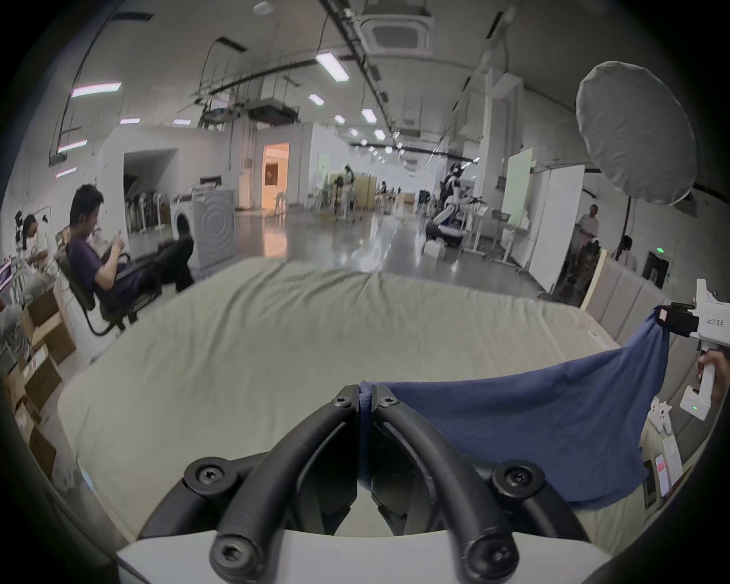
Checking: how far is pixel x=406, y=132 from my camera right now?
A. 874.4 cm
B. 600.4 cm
B
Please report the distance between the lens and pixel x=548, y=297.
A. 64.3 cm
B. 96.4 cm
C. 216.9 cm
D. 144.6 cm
C
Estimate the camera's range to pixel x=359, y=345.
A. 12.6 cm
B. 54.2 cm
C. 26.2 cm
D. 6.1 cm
B
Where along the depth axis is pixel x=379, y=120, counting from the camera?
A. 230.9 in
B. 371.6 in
A
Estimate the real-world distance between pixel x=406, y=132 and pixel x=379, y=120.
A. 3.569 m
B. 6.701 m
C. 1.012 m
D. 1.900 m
C
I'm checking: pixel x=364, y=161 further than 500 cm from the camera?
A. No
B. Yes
B
